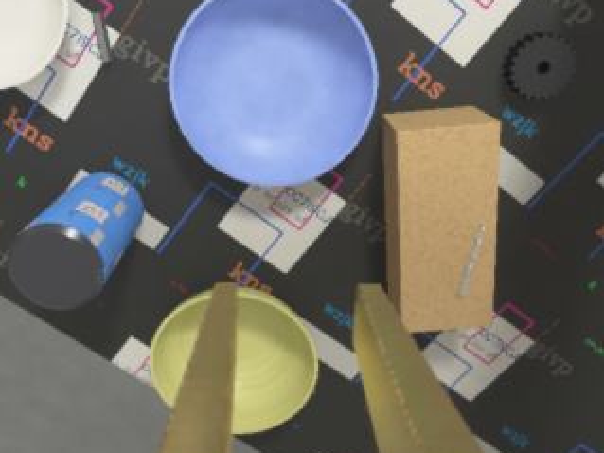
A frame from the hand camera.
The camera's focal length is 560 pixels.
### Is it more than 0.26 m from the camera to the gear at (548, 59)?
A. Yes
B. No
A

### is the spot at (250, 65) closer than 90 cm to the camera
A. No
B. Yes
B

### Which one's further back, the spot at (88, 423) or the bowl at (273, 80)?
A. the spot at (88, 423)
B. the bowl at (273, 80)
A

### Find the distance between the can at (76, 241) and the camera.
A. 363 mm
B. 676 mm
A

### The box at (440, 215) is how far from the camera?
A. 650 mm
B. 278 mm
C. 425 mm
C

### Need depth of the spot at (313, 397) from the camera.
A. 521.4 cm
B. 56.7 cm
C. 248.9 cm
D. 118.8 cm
B

